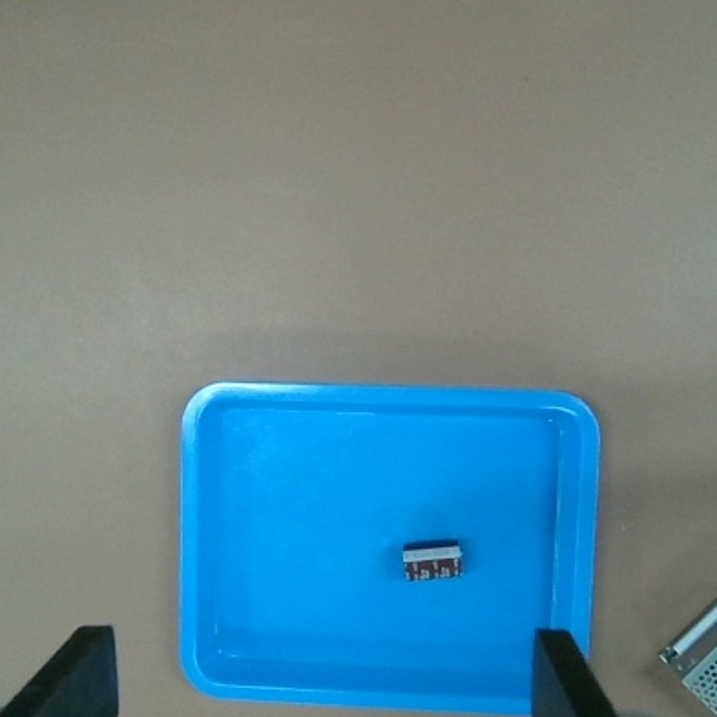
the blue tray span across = 33.1 centimetres
